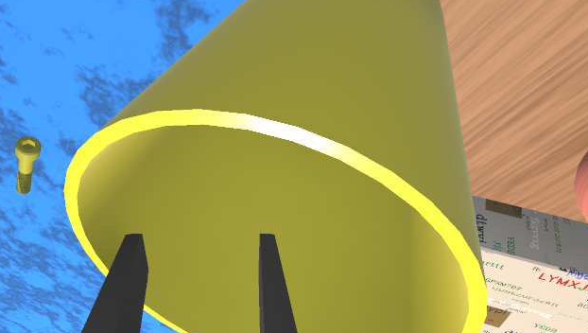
How far back from the lens is the bolt near (26, 164) in millimeters? Roughly is fine.

269

Give me the depth of the box near (565, 290). Measure in millimeters. Roughly is fine.

198

Need depth of the cup near (335, 226) from the camera. Measure in millimeters. Roughly is fine.

161

depth from camera for the spot at (313, 249)
Measure in millimeters. Roughly is fine.

157

Is the spot at (383, 20) or is the spot at (158, 61) the farther one from the camera?

spot at (158, 61)

Which is the closer of the two, the spot at (585, 68) or the spot at (130, 305)?

spot at (130, 305)

